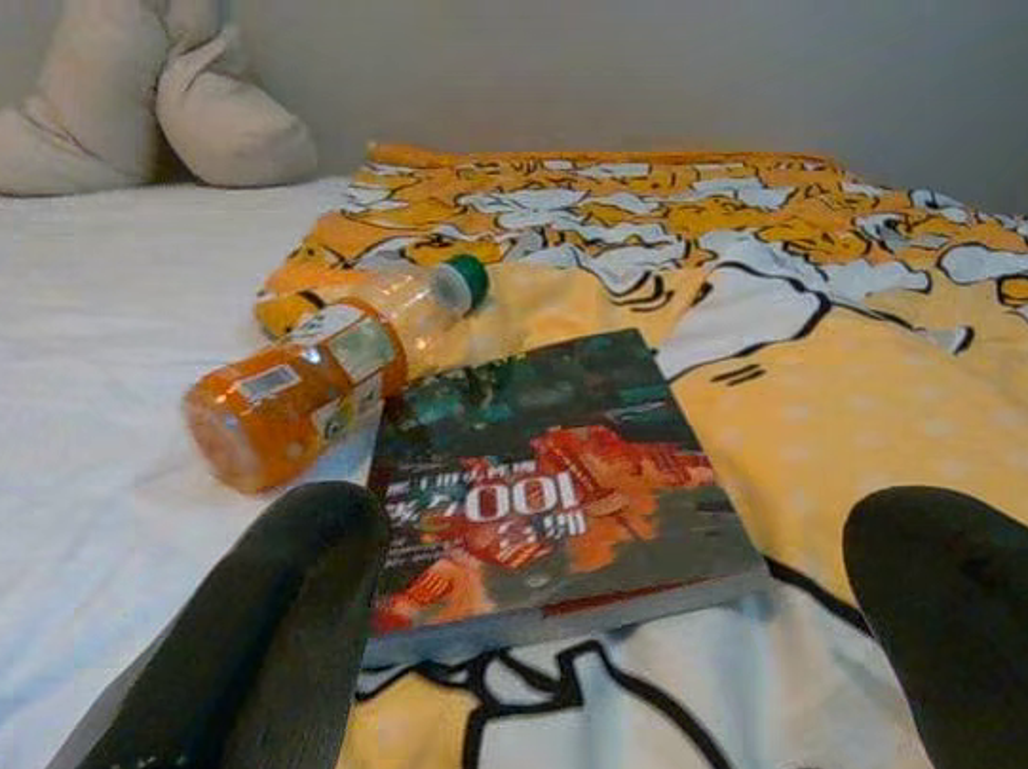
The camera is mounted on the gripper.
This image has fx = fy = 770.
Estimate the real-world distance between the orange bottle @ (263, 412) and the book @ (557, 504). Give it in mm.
131

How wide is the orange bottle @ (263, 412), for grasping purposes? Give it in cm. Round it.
5

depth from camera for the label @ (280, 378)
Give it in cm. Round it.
33

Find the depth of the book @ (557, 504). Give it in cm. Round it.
28

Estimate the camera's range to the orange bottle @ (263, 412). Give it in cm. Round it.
32

